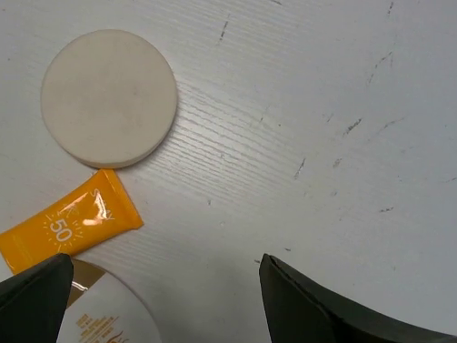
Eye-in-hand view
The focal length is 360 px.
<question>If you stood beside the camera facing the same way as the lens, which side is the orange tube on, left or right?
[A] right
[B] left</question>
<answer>B</answer>
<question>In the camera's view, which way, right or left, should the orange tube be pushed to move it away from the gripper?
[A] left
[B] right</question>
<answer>A</answer>
